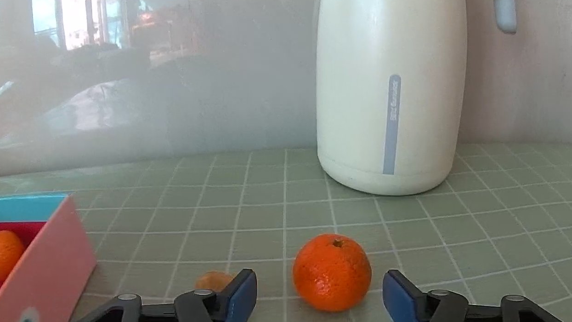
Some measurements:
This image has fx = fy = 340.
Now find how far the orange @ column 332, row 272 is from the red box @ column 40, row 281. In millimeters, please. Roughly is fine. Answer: 163 mm
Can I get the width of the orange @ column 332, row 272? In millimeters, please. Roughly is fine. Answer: 42 mm
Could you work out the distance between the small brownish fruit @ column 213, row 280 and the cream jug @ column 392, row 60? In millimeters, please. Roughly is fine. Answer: 187 mm
